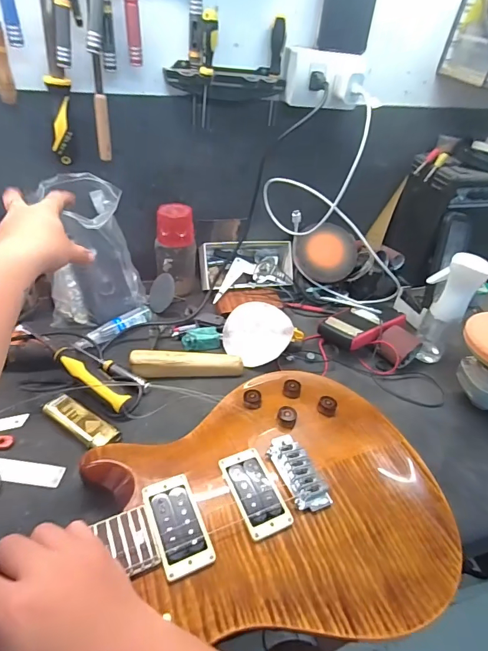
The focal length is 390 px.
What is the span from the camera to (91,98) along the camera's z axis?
55.9 centimetres

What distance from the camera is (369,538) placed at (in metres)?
0.404

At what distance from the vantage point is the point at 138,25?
528 mm

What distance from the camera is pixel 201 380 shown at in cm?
60.7

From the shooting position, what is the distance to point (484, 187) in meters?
0.718

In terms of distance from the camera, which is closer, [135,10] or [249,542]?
[249,542]

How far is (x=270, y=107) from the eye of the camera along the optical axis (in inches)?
25.80

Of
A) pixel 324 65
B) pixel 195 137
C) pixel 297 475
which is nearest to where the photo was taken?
pixel 297 475

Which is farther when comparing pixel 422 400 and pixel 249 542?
pixel 422 400

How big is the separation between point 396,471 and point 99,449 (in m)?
0.350

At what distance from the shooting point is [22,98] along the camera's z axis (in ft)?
1.779

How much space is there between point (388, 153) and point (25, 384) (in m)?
0.784

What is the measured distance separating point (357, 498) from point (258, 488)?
110 mm

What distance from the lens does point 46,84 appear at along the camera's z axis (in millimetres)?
536

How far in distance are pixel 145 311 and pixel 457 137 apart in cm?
67.3

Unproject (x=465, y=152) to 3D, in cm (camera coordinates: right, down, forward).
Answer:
(39.5, -30.9, 70.3)

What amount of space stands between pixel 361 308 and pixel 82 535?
22.18 inches

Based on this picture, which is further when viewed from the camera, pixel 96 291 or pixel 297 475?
pixel 96 291

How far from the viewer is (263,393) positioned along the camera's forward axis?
1.787 ft

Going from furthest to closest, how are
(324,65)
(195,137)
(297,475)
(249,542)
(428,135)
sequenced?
(428,135) > (195,137) > (324,65) > (297,475) > (249,542)

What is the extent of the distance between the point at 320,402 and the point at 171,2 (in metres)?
0.584

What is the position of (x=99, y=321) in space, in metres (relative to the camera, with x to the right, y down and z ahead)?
(-0.251, -0.008, 0.683)

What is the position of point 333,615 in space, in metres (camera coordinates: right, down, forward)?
(0.081, 0.262, 0.357)
